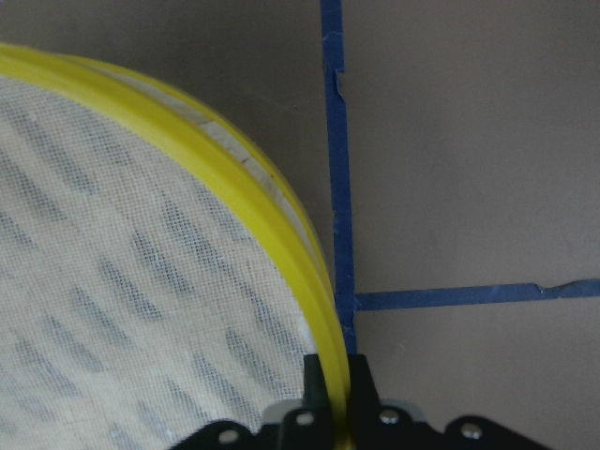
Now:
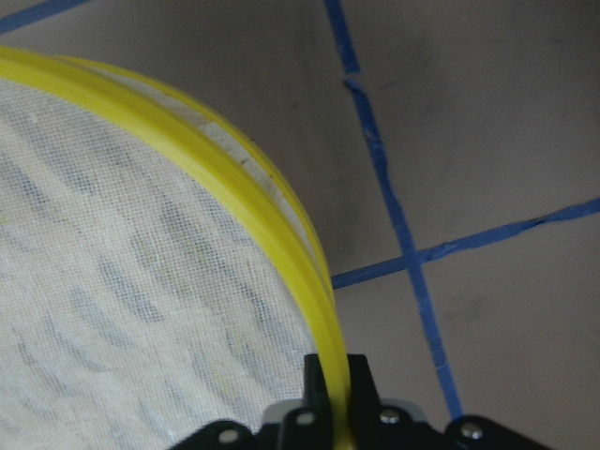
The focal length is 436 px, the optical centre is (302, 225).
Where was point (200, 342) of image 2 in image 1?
moved
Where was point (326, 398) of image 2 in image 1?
on the gripper
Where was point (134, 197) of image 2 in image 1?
moved
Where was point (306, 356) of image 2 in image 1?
moved
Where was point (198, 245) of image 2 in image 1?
moved
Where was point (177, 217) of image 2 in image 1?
moved
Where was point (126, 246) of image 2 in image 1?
moved
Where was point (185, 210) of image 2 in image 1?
moved
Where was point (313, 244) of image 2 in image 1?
moved
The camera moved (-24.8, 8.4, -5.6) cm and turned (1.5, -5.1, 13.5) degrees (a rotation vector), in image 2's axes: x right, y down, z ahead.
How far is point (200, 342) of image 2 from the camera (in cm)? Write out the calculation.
In image 1: it moved, so can't triangulate
Depth ≈ 16.1 cm
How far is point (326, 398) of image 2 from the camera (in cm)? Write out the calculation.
In image 1: it moves with the camera, so can't triangulate
Depth ≈ 12.8 cm
